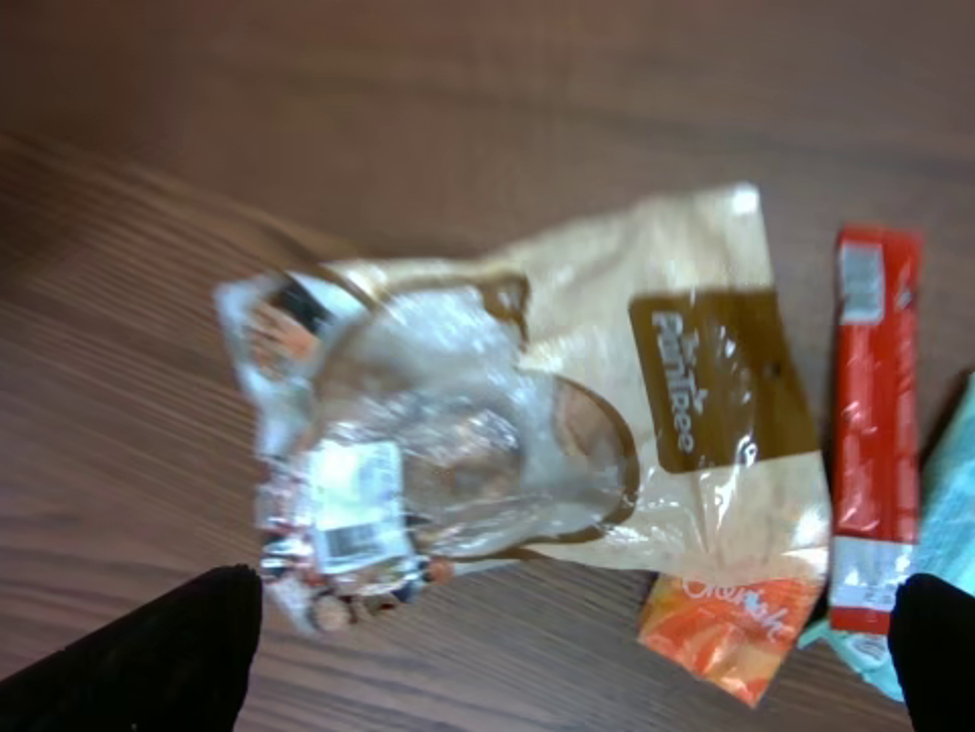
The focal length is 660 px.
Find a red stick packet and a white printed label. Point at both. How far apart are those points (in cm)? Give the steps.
Red stick packet: at (876, 440), depth ≈ 24.5 cm
White printed label: at (362, 537), depth ≈ 25.6 cm
Difference in the image plane ≈ 19.9 cm
Depth difference = 25.6 - 24.5 = 1.1 cm
Total distance = sqrt(difference in the image plane^2 + depth difference^2) = sqrt(19.9^2 + 1.1^2) = 19.9 cm
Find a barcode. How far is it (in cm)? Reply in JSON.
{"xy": [858, 255], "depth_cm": 26.5}
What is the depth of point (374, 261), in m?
0.294
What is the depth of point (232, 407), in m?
0.302
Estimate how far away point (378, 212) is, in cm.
29.5
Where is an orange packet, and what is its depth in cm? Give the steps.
Location: (722, 629)
Opposite edges: (661, 575), (791, 647)
Apparent size = sqrt((791 - 661)^2 + (647 - 575)^2) = 149 px
True size ≈ 5.3 cm
Distance from the camera = focal length * true size / apparent size = 660 * 5.3 / 149 = 23.5 cm
